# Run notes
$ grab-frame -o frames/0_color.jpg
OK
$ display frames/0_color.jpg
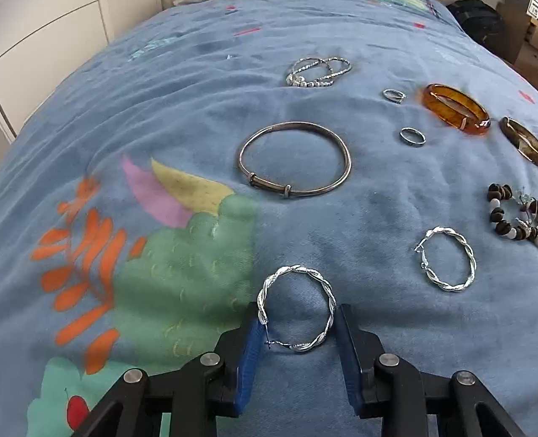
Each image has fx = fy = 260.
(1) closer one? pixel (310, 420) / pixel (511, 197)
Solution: pixel (310, 420)
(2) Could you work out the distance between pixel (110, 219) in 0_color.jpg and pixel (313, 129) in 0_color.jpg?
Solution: ~14.7 centimetres
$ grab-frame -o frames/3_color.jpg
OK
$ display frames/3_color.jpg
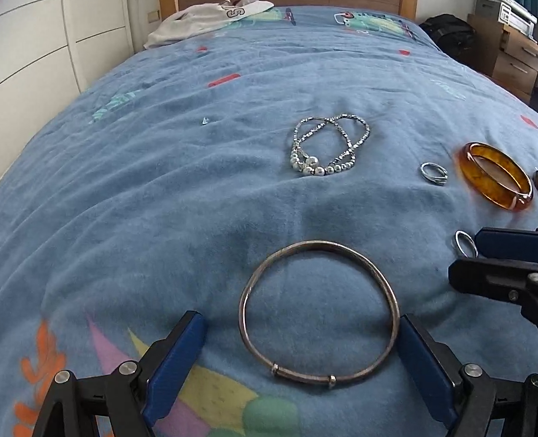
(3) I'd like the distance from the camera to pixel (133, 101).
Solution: ~30.3 centimetres
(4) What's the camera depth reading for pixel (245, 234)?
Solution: ~12.7 centimetres
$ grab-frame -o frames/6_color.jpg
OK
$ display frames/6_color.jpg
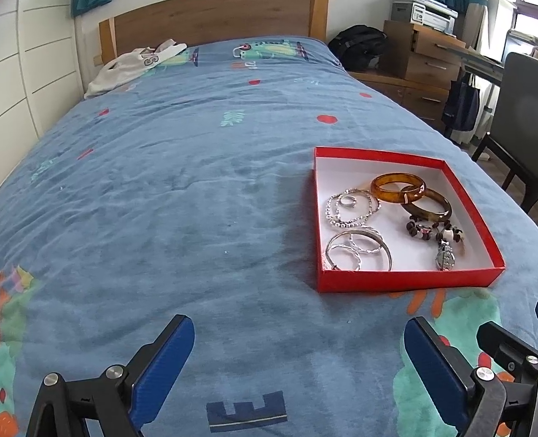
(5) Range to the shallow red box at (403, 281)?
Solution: ~20.3 centimetres
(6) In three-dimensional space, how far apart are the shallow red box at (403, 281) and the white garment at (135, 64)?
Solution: ~152.6 centimetres
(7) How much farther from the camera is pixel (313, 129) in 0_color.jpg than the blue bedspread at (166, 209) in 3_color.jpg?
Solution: 3.2 centimetres
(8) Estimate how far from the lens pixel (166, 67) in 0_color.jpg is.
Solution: ~26.6 centimetres
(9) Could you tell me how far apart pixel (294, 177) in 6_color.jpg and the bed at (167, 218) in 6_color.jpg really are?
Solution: ~17.3 centimetres
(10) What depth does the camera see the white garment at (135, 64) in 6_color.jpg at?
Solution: ~109.3 centimetres
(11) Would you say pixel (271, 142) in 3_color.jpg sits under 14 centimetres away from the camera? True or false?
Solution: false
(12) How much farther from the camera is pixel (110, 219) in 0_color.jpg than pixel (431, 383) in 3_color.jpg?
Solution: 8.3 centimetres
